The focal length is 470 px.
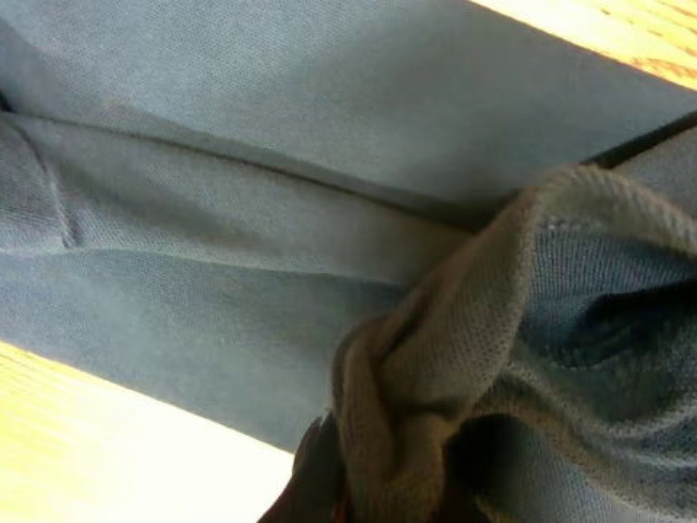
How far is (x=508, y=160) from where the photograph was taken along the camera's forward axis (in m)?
0.149

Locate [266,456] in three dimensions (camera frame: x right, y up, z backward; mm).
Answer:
(-34, -83, -202)

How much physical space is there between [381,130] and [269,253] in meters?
0.055

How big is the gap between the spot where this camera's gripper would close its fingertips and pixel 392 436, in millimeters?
18

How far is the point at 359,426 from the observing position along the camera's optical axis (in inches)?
3.14

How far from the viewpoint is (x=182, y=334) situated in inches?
7.10

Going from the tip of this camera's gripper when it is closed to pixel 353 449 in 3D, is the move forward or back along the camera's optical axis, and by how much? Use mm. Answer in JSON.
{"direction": "back", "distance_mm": 22}

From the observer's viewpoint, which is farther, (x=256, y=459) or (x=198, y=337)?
(x=256, y=459)

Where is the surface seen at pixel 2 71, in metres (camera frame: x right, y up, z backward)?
(-0.112, 0.061, -0.157)

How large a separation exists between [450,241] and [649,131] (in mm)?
70

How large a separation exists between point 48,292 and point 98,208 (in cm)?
5.0

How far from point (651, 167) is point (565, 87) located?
0.115 feet

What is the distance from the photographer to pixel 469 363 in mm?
87

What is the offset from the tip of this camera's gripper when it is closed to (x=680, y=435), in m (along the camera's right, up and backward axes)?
(0.071, -0.006, -0.009)

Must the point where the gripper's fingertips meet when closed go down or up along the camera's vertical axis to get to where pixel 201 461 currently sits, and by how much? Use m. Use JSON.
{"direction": "down", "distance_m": 0.052}

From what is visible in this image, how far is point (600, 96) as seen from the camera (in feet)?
0.460

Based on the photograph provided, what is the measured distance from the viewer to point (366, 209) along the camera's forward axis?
157 millimetres

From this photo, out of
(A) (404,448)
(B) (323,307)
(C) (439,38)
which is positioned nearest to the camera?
(A) (404,448)

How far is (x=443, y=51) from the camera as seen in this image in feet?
0.460

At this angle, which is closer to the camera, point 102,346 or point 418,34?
point 418,34

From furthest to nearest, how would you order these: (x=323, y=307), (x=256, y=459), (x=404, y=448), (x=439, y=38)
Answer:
(x=256, y=459)
(x=323, y=307)
(x=439, y=38)
(x=404, y=448)

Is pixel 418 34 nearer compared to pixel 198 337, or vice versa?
pixel 418 34

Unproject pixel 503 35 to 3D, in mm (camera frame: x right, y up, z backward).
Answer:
(47, 68, -139)

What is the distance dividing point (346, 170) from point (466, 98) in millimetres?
45

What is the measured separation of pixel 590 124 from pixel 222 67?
11.8 centimetres

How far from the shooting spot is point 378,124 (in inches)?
5.89

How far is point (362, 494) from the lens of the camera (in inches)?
2.58
